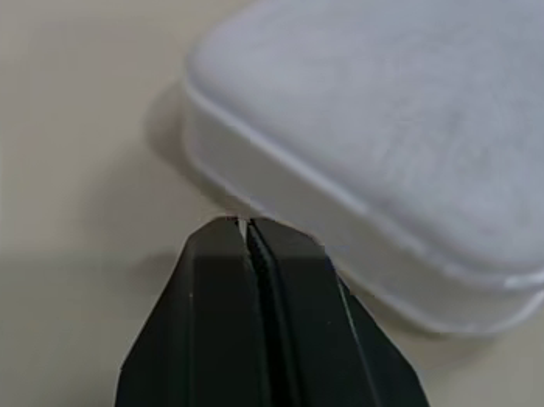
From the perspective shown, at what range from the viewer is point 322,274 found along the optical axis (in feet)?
0.242

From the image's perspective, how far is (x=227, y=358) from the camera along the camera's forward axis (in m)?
0.061

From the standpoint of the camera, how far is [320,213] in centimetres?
10.8

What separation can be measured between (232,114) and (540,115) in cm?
5.4

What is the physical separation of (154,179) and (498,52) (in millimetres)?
72

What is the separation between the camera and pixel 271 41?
0.118 metres

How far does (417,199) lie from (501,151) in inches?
0.76

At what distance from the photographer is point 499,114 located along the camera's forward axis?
112 mm

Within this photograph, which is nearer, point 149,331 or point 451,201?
point 149,331

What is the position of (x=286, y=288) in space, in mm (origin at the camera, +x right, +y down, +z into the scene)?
(2, 10, 70)

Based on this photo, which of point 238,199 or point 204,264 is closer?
point 204,264

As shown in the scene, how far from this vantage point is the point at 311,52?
11.4cm

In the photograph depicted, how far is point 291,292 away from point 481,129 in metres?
0.056

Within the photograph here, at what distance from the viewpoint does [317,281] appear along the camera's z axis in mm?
72

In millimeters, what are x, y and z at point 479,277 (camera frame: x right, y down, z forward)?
(32, 11, 98)

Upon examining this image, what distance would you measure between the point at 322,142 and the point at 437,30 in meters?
0.038

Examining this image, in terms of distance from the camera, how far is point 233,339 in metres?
0.064

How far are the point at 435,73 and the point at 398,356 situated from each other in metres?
0.063

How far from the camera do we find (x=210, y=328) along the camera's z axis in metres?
0.064

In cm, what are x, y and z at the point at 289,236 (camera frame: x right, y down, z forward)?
(0.2, 0.5, 8.4)
